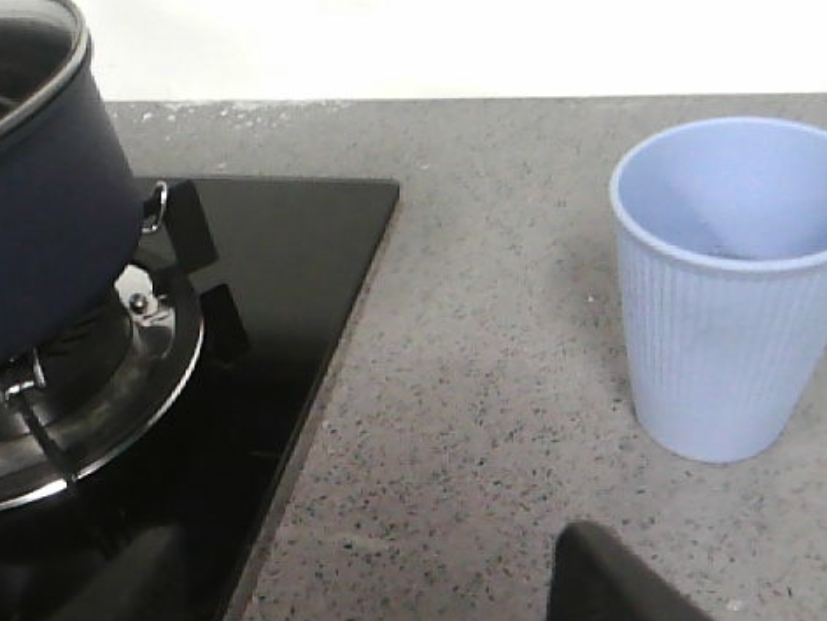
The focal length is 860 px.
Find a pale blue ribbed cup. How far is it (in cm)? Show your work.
Position in the image: (750, 218)
Edges: (639, 422), (787, 121)
Apparent size = sqrt((787 - 639)^2 + (422 - 121)^2) = 335 px
Real size: about 11.9 cm
Depth = focal length * real size / apparent size = 860 * 11.9 / 335 = 30.5 cm
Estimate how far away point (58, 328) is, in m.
0.338
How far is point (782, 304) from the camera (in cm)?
25.8
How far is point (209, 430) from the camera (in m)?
0.376
